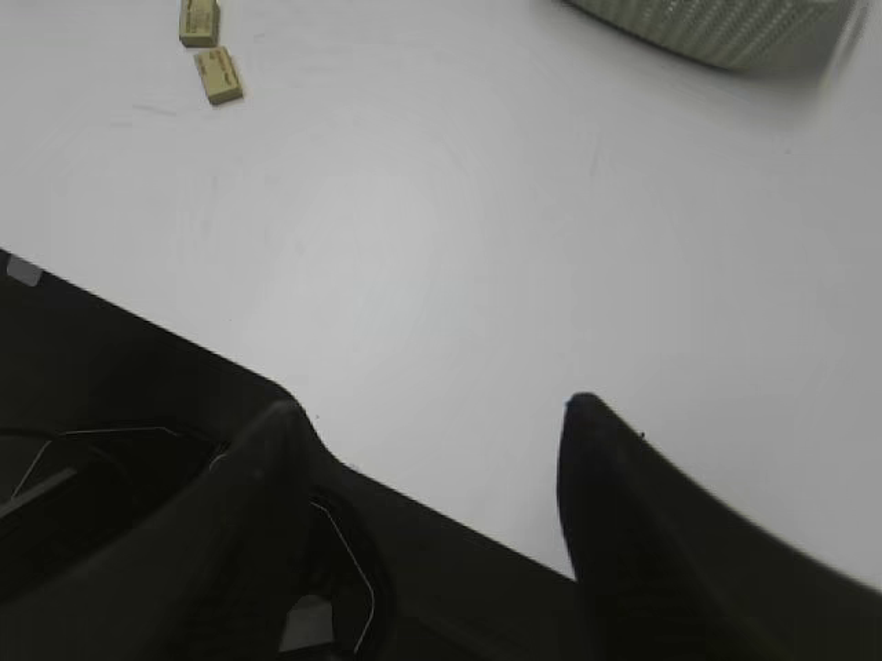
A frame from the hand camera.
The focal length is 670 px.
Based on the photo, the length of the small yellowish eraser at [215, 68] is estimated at 3.5 cm.
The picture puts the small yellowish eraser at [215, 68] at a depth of 42.9 cm.
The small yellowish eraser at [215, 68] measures 2.1 cm across.
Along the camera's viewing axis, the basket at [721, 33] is 40.4 cm out.
